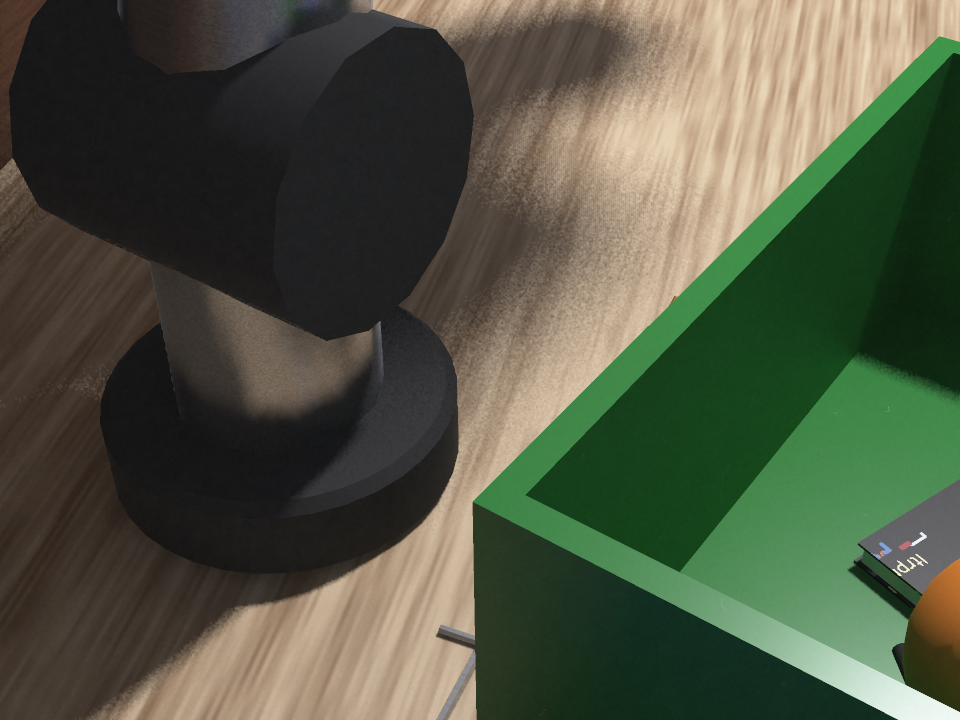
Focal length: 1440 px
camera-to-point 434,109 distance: 444 millimeters
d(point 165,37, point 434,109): 85 millimeters
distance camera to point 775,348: 489 millimeters
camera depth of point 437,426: 508 millimeters
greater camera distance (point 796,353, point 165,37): point 796,353
